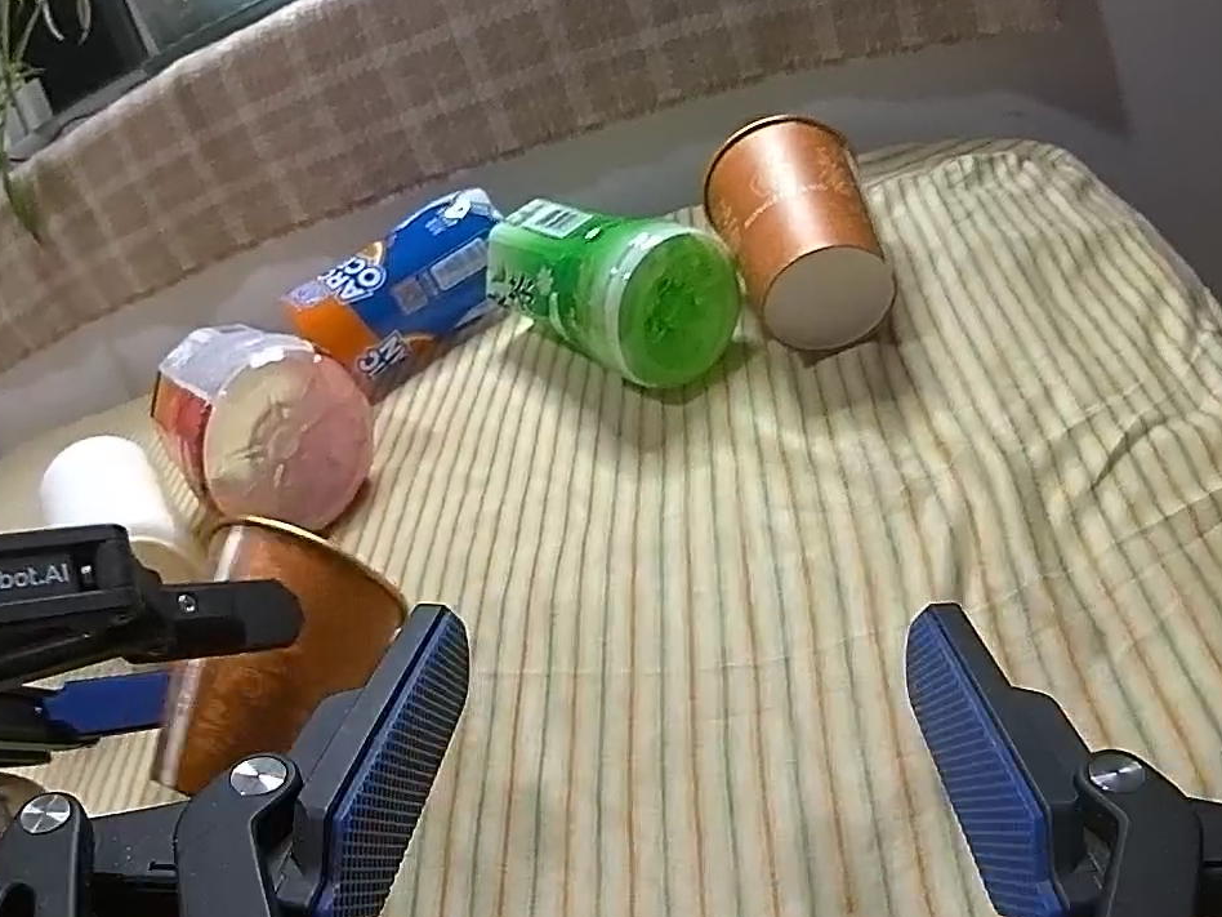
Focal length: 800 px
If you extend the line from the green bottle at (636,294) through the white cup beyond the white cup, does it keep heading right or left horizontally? left
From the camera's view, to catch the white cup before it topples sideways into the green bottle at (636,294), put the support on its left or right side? right
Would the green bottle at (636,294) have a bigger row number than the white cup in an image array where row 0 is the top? no
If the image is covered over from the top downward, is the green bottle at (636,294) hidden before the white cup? yes
